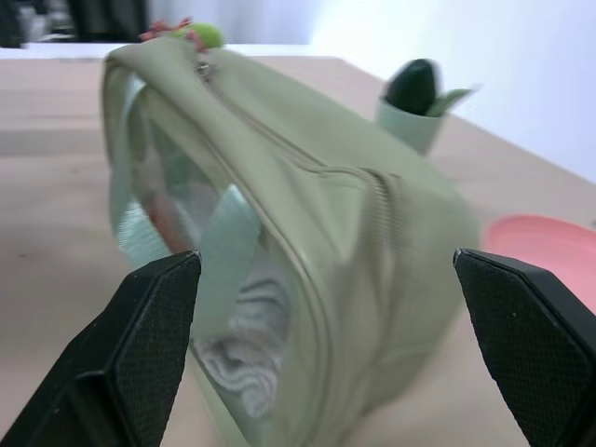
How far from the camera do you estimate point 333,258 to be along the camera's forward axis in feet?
0.412

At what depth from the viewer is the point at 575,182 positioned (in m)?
0.539

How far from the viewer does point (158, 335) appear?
7.2 centimetres

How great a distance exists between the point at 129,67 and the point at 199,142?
7.6 centimetres

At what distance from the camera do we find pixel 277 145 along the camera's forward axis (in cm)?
16.6

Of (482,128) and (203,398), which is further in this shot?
(482,128)

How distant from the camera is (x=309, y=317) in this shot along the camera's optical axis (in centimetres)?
11.9

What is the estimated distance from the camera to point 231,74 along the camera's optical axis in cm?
21.1

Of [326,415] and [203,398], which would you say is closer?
[326,415]

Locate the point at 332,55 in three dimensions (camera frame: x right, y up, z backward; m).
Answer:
(0.096, 0.405, -0.882)

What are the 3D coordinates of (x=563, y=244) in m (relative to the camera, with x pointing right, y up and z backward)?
(0.285, -0.022, -0.382)

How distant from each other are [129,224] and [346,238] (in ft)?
0.525

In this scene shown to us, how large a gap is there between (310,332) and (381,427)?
4.88 inches

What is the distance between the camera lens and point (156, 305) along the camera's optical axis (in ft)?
0.235

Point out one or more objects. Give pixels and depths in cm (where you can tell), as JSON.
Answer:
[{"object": "pouch", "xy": [306, 215], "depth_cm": 13.4}, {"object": "keychain", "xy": [201, 36]}]

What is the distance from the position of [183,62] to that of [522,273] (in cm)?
18.5

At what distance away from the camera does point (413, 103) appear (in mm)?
381
